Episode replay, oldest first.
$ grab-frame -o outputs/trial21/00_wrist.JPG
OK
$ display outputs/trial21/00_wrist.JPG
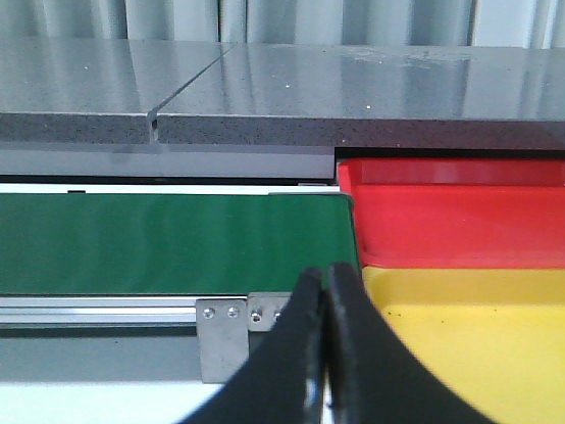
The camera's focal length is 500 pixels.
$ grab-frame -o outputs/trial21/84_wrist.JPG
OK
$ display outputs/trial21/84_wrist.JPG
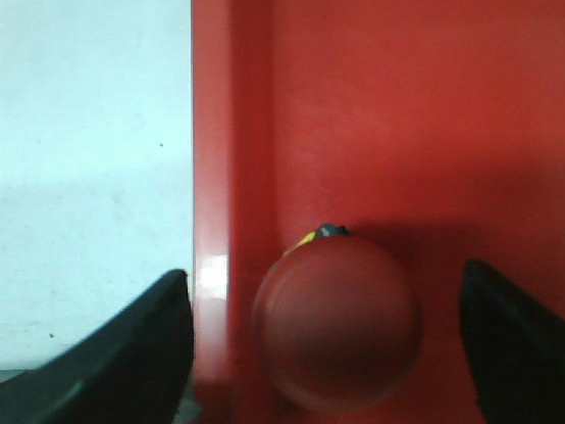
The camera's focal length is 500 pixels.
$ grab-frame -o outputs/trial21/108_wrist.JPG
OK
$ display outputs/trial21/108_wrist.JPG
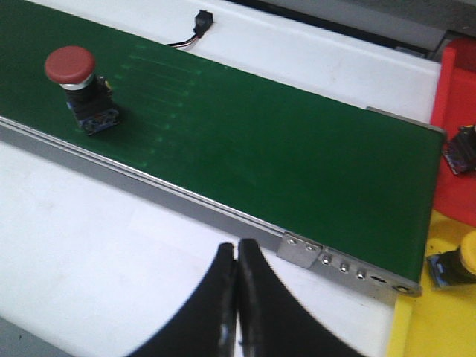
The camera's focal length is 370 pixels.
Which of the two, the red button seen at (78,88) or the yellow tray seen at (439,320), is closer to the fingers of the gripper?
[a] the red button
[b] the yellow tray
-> [a]
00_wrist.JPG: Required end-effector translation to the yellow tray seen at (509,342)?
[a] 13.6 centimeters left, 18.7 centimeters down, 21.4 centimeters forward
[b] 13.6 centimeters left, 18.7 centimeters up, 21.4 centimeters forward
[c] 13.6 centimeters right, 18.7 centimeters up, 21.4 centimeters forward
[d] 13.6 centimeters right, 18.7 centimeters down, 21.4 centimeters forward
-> [d]
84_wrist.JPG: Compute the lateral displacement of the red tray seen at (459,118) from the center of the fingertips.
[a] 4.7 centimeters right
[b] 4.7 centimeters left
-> [a]
